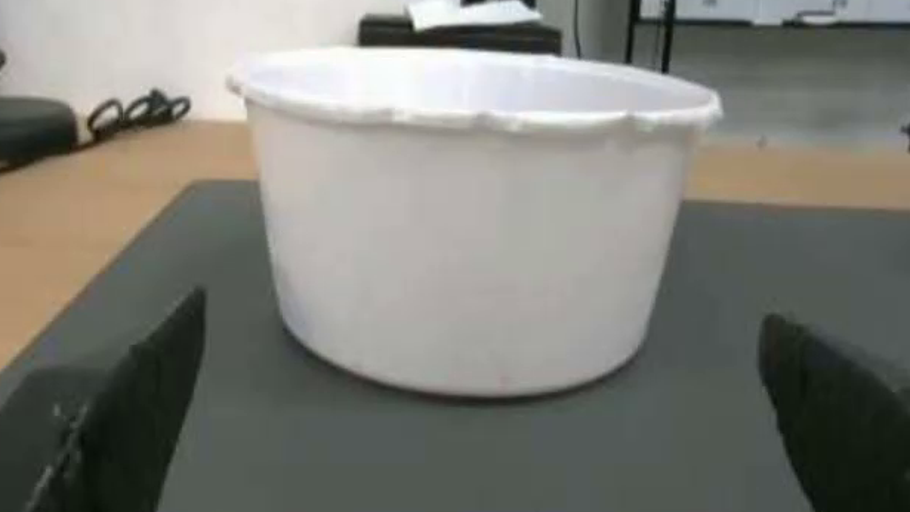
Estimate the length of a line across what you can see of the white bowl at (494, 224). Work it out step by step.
Actual span ≈ 17.9 cm
Opposite edges: (265, 209), (668, 237)
Span in the image = sqrt((668 - 265)^2 + (237 - 209)^2) = 404 px
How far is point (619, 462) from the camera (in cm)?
29.0
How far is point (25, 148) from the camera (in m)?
0.631
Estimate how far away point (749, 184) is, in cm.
69.9
